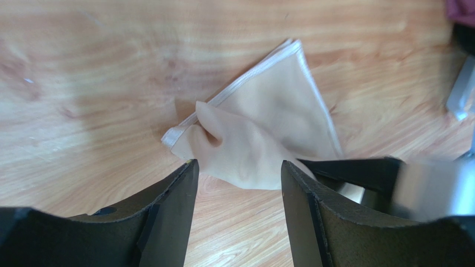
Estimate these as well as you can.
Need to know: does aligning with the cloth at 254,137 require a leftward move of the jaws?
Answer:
No.
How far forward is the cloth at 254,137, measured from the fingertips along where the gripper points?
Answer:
0.048 meters.
